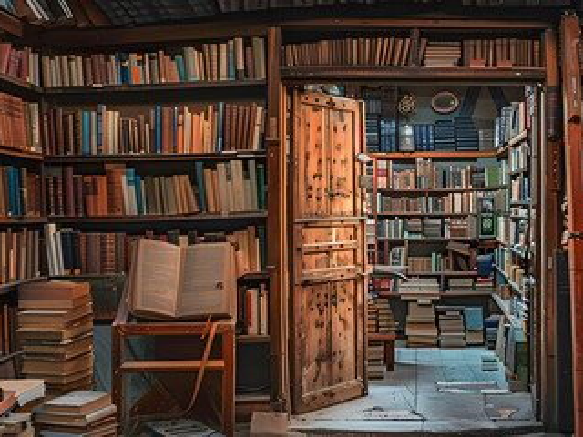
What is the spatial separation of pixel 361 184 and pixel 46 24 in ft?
8.09

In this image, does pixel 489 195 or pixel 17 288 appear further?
pixel 489 195

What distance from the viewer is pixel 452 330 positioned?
8221 mm

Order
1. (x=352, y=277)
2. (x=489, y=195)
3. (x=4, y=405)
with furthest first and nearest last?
(x=489, y=195)
(x=352, y=277)
(x=4, y=405)

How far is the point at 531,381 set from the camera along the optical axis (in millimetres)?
5330

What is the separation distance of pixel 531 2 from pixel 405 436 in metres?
2.82

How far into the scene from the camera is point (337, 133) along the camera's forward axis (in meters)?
5.59

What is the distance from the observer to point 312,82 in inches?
196

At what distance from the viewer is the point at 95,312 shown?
5.12m

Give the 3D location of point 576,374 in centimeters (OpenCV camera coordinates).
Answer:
(156, 86, 392)

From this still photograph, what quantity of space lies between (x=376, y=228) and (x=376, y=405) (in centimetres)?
346

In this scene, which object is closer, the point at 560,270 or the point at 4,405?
the point at 4,405

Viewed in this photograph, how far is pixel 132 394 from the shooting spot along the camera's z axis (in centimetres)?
512

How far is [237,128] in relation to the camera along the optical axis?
4.99 metres

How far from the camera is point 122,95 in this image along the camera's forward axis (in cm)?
529

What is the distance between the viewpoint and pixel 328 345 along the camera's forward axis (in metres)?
5.45

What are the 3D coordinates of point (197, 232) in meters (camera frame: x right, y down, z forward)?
(-0.63, 0.09, 5.21)

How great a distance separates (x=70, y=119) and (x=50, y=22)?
0.63 m

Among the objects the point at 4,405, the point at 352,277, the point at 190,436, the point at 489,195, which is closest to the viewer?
the point at 4,405

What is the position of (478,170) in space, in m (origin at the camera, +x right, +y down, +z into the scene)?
(2.21, -0.57, 8.60)

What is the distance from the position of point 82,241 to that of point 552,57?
10.9ft

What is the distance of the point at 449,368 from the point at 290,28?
143 inches

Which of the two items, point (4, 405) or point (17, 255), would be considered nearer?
point (4, 405)
